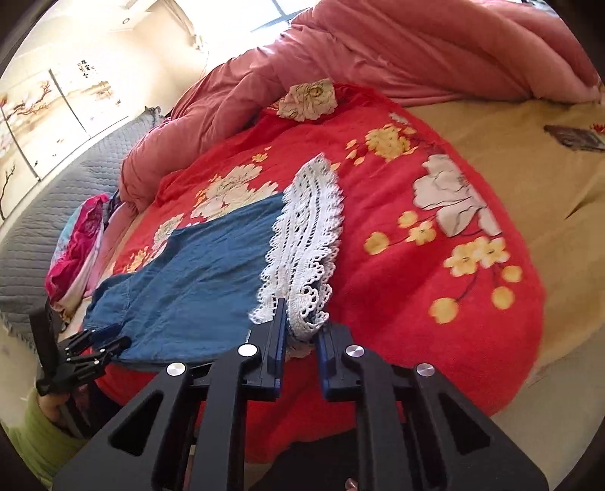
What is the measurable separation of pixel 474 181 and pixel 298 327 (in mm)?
193

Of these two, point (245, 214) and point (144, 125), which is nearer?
point (245, 214)

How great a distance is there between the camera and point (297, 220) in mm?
201

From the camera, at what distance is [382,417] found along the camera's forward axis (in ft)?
0.149

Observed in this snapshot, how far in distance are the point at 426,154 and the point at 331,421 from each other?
262 mm

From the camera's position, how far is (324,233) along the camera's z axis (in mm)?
161

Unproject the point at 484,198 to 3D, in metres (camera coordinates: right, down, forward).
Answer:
(0.150, -0.041, 0.141)

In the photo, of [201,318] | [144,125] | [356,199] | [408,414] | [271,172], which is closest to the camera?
[408,414]

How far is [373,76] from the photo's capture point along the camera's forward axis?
0.369m

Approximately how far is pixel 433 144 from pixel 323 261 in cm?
22.4

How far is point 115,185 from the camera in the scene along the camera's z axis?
115.4 centimetres

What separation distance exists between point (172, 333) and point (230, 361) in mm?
169

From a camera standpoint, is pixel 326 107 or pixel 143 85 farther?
pixel 143 85

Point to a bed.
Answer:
(529, 159)

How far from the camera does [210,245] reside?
0.912ft

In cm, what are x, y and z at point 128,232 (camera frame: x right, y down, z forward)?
(-77.6, -7.5, 84.0)

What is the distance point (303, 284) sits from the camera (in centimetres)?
12.4

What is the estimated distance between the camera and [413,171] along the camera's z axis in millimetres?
201
